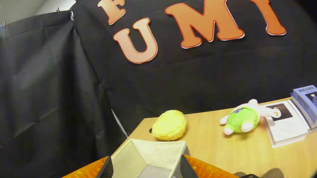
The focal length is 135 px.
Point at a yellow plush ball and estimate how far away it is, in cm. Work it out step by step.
Position in the image: (169, 124)
Opposite edges: (152, 125), (187, 125)
Apparent size = 187 − 152 = 35 px
Physical size ≈ 15.4 cm
Depth = focal length × physical size ÷ apparent size = 135 × 15.4 ÷ 35 = 59.4 cm
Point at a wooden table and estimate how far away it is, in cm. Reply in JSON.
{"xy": [249, 154], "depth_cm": 30.6}
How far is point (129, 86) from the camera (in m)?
0.967
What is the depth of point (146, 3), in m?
0.588
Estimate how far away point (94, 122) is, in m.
0.968
